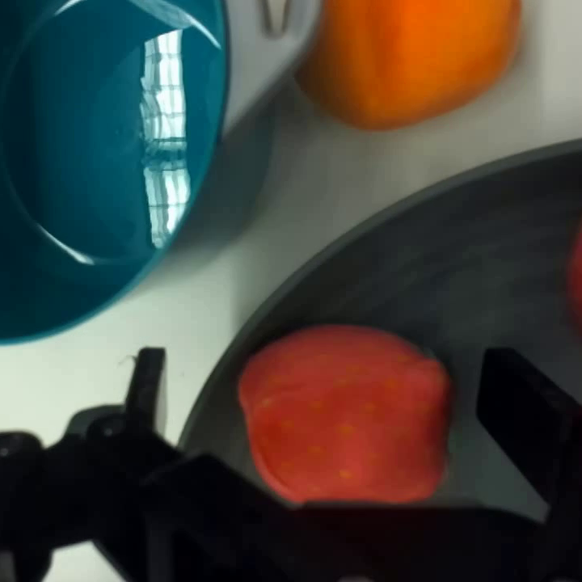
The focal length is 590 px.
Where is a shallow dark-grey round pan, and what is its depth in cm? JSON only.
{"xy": [438, 294], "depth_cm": 16.9}
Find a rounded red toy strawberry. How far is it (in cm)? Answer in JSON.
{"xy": [345, 424], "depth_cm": 13.7}
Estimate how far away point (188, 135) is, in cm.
18.9
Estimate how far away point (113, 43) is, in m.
0.193
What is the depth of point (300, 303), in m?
0.162
